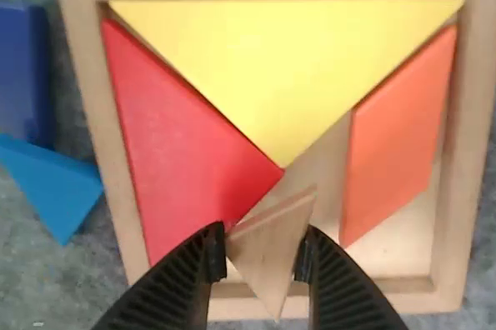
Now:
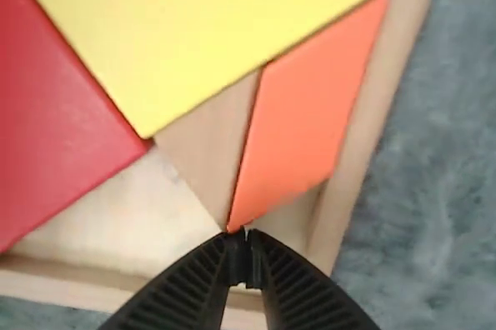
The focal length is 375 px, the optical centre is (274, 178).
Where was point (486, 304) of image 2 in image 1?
out of view
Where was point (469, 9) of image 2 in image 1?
out of view
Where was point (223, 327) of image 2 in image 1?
hidden
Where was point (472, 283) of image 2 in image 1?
out of view
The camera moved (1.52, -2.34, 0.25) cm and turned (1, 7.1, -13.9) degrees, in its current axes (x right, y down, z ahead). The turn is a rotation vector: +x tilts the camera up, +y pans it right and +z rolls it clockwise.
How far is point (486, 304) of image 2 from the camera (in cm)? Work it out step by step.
Match in image 1: out of view, so can't triangulate
Depth: about 14.0 cm
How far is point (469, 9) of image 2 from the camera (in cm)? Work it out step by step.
Match in image 1: out of view, so can't triangulate
Depth: about 10.6 cm
